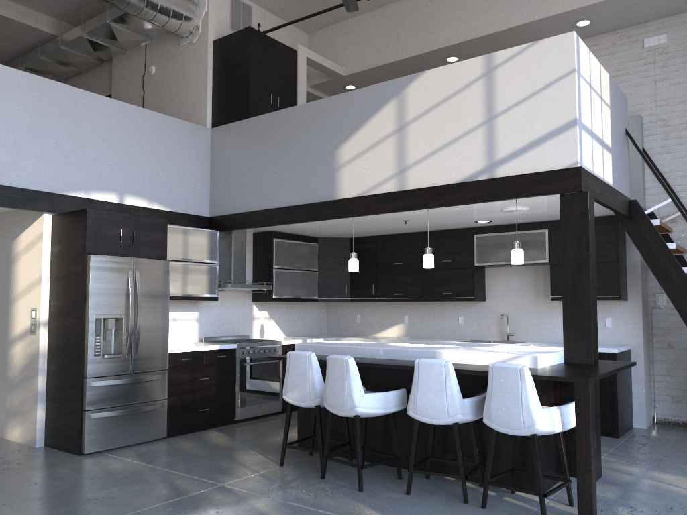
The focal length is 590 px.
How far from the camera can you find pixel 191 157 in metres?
7.08

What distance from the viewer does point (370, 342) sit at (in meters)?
5.67

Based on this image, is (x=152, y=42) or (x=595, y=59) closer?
(x=595, y=59)

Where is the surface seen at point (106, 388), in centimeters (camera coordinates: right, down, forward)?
(-214, 110, 536)

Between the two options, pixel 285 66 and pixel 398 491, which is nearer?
pixel 398 491

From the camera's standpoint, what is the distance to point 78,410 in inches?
207

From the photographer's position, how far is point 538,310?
23.3 feet

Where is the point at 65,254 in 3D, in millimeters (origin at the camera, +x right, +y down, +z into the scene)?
(-2585, -114, 5530)

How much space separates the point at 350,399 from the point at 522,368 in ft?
4.13

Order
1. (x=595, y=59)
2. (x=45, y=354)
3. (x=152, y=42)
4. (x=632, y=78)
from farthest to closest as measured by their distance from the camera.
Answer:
(x=152, y=42) > (x=632, y=78) > (x=45, y=354) > (x=595, y=59)

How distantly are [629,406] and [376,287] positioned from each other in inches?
133

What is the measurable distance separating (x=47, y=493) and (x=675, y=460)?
498 cm

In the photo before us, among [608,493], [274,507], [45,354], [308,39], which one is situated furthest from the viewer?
[308,39]

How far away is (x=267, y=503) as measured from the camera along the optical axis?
3.95 metres

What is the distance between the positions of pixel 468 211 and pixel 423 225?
1.12m

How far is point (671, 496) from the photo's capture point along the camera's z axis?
4095 mm

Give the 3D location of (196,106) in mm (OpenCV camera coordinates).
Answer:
(-1853, -2011, 7485)

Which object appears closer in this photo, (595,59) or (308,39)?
(595,59)

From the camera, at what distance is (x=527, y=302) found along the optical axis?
720 cm

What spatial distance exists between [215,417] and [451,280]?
326cm

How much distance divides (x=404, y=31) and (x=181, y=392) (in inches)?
213

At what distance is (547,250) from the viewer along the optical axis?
22.1ft

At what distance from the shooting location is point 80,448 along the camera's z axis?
17.1 feet
